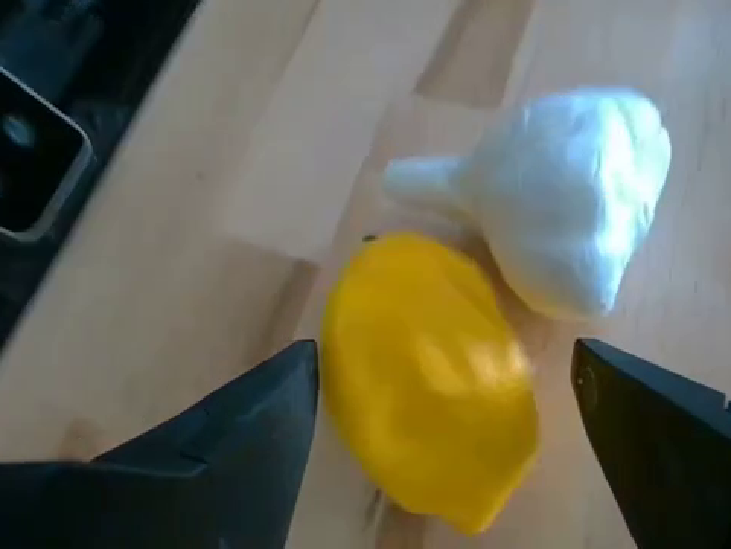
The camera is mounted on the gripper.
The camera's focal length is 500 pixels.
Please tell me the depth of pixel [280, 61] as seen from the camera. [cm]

18.4 centimetres.

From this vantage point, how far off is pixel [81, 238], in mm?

178 millimetres.

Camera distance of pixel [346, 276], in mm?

108 millimetres.

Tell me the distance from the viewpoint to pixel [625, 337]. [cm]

13.0 centimetres.

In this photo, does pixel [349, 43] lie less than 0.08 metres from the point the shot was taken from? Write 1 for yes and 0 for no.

0

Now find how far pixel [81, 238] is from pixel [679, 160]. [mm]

197 millimetres.

